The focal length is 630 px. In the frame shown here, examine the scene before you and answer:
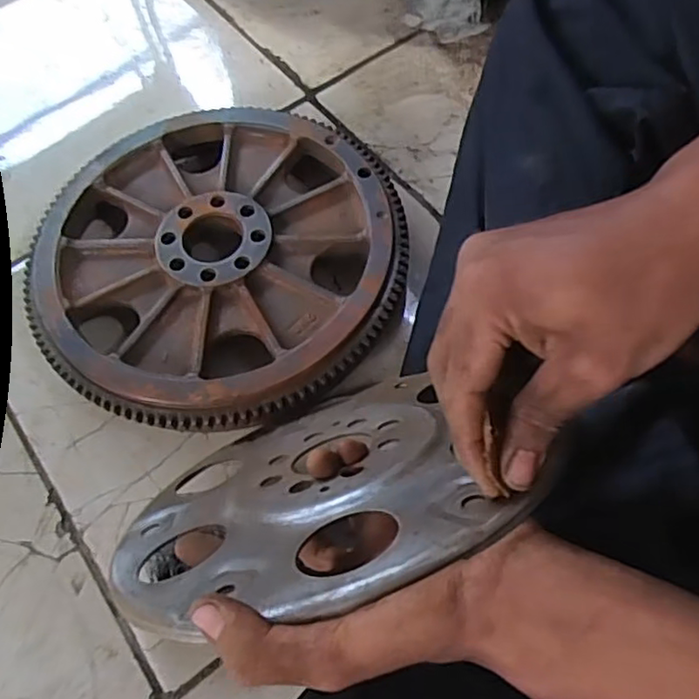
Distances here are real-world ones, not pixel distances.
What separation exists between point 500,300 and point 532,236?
1.12 inches

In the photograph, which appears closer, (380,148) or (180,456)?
(180,456)

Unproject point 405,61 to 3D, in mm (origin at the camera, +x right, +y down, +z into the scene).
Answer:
(62, -316, 695)

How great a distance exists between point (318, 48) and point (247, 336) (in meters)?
0.389

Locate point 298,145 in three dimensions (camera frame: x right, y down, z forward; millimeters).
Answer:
(-47, -189, 584)

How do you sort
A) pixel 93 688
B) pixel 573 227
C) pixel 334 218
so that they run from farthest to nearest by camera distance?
pixel 334 218
pixel 93 688
pixel 573 227

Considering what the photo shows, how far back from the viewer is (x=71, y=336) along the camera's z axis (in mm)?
495

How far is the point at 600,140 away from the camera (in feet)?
1.164

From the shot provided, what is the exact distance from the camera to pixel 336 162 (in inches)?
22.66

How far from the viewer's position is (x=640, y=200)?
0.244 m

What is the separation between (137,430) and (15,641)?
165 mm

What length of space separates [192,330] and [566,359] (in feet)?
1.087

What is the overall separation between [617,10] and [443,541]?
0.318m

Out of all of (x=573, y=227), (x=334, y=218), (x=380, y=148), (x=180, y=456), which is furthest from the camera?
(x=380, y=148)

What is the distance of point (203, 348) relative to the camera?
0.493m

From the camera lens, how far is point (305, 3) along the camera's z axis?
738mm

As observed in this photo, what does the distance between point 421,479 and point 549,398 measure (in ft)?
0.265

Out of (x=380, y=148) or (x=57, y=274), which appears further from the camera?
(x=380, y=148)

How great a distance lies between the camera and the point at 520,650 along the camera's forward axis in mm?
228

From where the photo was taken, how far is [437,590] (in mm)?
236

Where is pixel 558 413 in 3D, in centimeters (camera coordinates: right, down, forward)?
(8.4, 2.6, 25.3)

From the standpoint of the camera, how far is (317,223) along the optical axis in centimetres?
55.1

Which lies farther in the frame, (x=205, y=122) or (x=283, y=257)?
(x=205, y=122)
